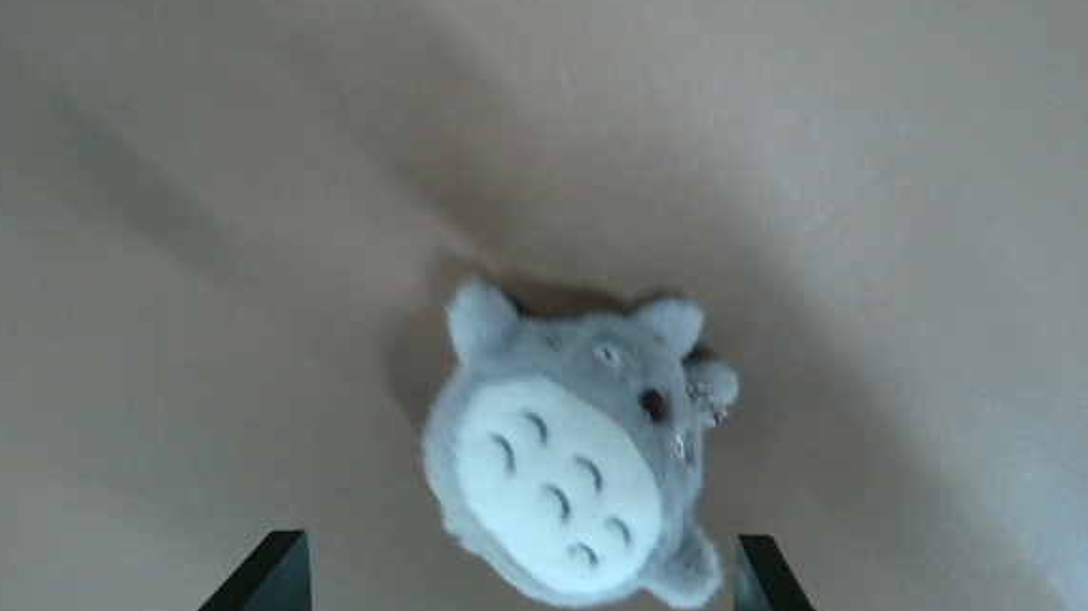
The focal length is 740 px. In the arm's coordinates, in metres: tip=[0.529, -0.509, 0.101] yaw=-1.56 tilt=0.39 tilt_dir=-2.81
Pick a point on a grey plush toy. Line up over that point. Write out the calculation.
Grey plush toy: pixel (564, 434)
Spot straight below the gripper: (505, 425)
Gap right in the picture ≈ 0.017 m
Gap up in the picture ≈ -0.001 m
Picture right, in the arm's axes = (cos(yaw), sin(yaw)) = (cos(-1.56), sin(-1.56)) = (0.011, -1.000)
Picture up, in the arm's axes = (-sin(yaw), cos(yaw)) = (1.000, 0.011)
Move = gap right × picture right + gap up × picture up = 0.017 × (0.011, -1.000) + (-0.001) × (1.000, 0.011) = (-0.001, -0.017) m
New position = tip + move = (0.529, -0.509) + (-0.001, -0.017) = (0.528, -0.526) m
Distance to move = √((-0.001)² + (-0.017)²) = 0.017 m
Already lined up (within 0.02 m)? 0.017 < 0.02, so yes
